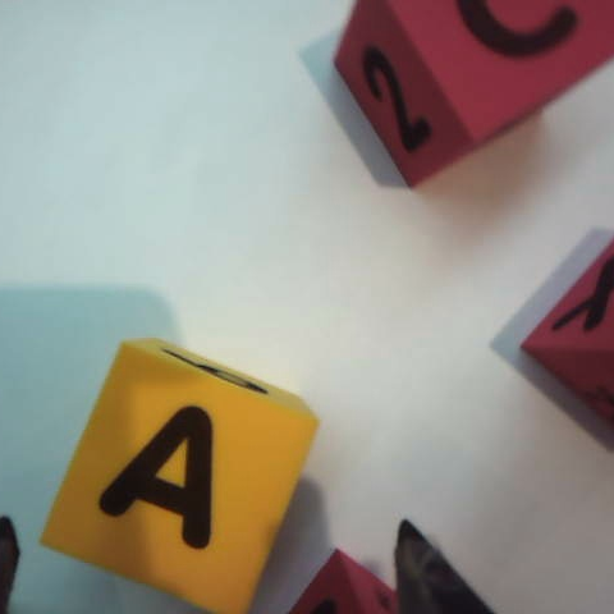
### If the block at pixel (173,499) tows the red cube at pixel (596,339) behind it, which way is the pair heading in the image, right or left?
Left

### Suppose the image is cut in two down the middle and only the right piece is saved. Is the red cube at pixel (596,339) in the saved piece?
Yes

